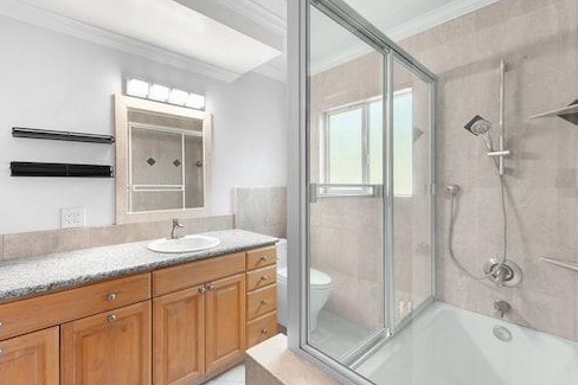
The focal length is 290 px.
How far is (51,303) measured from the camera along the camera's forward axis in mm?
1161

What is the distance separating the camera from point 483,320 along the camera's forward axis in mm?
1784

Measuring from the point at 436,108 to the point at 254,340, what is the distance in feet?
6.40

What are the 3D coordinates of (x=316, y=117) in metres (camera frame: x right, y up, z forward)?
(0.09, 0.27, 1.04)

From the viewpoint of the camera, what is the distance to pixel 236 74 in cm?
248

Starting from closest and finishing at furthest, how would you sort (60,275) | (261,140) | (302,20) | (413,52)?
(302,20) → (60,275) → (413,52) → (261,140)

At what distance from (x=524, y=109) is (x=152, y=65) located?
90.7 inches

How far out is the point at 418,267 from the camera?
193 cm

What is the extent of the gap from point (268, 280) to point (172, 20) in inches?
73.4

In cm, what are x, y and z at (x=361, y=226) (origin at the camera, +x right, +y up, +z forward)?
(43, -21, 186)

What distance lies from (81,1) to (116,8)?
176mm

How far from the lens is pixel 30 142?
1484 mm

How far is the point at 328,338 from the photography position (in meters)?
1.14

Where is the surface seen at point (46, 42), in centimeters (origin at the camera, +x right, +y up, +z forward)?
(-148, 92, 153)

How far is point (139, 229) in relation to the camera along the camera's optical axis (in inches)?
76.7

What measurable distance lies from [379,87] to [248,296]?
1.61 m

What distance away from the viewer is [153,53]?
197cm

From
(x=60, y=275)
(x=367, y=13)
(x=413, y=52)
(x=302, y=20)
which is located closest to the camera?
(x=302, y=20)

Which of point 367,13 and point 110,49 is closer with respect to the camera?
point 367,13

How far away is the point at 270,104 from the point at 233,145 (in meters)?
0.67

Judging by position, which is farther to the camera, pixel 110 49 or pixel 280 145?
pixel 280 145

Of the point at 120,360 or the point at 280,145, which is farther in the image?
the point at 280,145

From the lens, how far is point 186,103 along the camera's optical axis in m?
2.18
